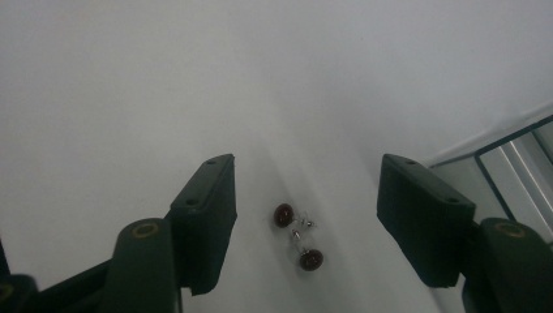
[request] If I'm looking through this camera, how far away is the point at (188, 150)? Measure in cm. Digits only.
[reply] 14.3
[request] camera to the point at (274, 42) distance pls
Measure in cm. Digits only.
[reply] 15.7
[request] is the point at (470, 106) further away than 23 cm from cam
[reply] No
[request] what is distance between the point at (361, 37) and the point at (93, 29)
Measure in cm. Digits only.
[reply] 14.9
